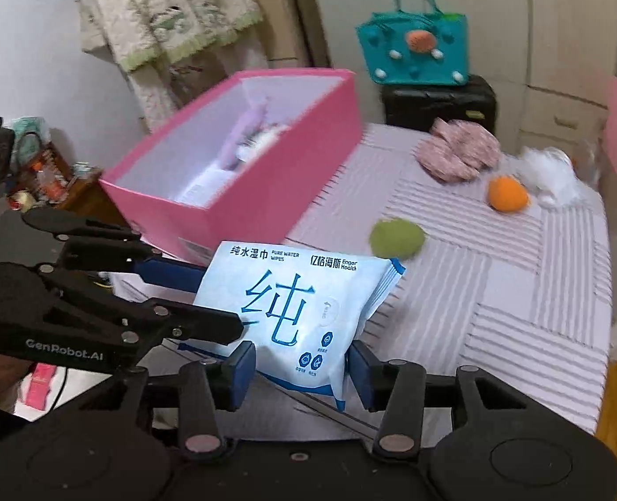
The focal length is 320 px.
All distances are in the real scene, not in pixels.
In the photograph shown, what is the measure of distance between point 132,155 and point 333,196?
0.26 meters

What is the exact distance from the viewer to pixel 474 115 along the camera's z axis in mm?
814

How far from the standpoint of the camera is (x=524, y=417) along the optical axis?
0.181 feet

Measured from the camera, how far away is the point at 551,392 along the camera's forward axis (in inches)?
7.69

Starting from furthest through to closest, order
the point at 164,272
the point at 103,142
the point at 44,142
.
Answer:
the point at 103,142, the point at 44,142, the point at 164,272

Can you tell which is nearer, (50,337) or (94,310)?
(50,337)

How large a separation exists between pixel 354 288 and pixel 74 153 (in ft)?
5.15

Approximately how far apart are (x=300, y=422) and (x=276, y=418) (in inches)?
0.79

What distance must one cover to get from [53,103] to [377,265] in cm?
157.5

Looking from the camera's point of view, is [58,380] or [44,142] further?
[44,142]

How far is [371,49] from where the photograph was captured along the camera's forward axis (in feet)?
2.64

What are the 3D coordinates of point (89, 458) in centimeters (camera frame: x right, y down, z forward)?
(-4.0, 3.7, 4.1)

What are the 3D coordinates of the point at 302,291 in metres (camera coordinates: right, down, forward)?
(-0.003, 0.021, 0.167)

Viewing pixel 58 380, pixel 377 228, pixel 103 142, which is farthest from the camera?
pixel 103 142

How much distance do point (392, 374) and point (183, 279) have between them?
15.2cm

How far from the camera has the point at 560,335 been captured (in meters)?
0.22

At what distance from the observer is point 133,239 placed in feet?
0.65

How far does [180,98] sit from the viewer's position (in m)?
1.44

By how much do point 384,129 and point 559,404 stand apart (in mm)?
427

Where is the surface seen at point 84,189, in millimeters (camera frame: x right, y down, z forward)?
(-789, -234, 957)

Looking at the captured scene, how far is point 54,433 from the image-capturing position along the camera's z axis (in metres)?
0.04

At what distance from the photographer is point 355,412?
0.23 meters

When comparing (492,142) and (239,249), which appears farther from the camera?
(492,142)
